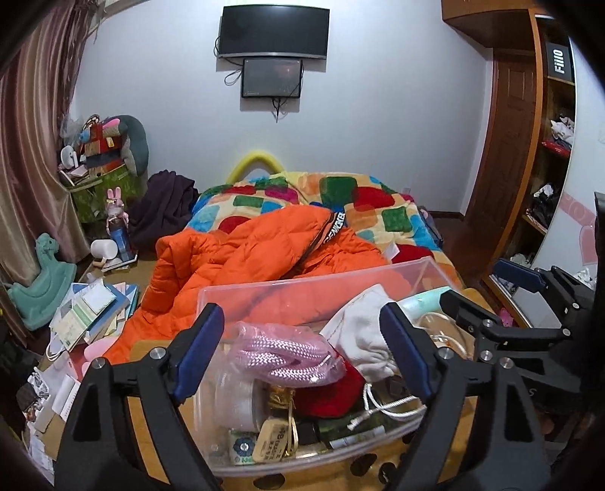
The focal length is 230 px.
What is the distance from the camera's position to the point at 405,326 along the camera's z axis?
0.089 metres

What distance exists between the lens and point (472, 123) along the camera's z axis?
159.8 centimetres

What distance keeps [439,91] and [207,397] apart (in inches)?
90.45

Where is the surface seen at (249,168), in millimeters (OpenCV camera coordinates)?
(-390, -554, 1609)

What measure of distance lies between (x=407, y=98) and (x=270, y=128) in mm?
1127

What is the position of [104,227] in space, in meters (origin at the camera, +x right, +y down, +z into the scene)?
(-1.382, -0.114, 1.175)

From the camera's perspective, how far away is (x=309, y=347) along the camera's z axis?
0.141 m

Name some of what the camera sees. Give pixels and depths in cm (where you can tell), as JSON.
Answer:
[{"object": "white cloth pouch", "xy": [363, 329], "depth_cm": 15.9}, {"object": "orange jacket", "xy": [246, 260], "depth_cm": 31.8}, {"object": "mint-green tube", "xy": [424, 298], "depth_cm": 20.8}, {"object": "bagged pink rope", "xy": [282, 357]}, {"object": "clear plastic bin", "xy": [287, 293]}]

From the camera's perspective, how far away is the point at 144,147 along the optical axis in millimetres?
1269

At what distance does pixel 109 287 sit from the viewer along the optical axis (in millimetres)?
536

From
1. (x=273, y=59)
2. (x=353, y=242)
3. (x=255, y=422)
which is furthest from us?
(x=273, y=59)

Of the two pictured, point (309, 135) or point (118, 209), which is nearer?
point (118, 209)

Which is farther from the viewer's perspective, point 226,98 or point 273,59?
point 226,98

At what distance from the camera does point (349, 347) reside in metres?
0.158

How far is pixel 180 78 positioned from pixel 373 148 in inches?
61.63

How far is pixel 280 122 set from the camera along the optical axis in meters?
1.477

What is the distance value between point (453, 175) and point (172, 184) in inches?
93.23

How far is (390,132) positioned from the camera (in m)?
1.621
